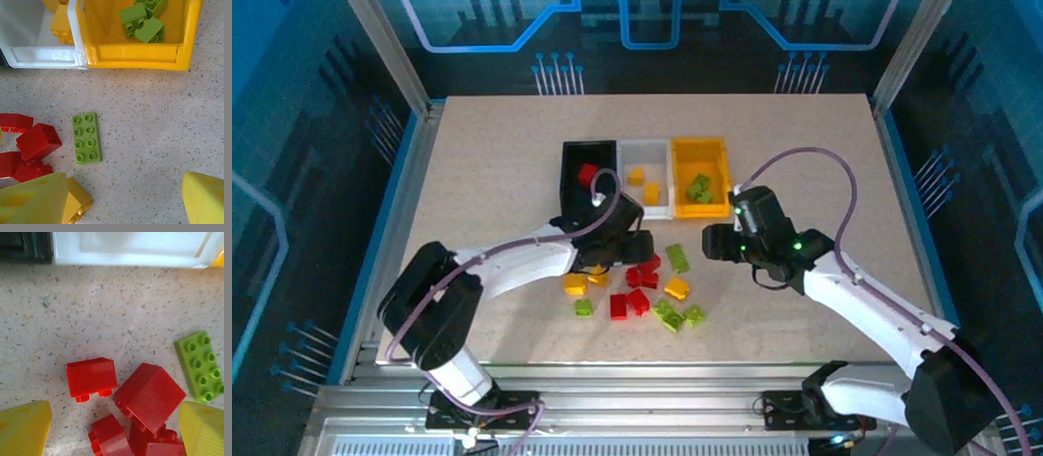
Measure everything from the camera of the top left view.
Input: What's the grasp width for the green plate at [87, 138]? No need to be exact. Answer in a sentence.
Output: The physical width of the green plate at [87, 138] comes out to 3 centimeters.
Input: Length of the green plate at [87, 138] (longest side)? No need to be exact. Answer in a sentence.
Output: The longest side of the green plate at [87, 138] is approximately 6 centimeters.
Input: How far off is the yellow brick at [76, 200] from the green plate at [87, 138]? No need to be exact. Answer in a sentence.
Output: The real-world distance between the green plate at [87, 138] and the yellow brick at [76, 200] is approximately 7 centimeters.
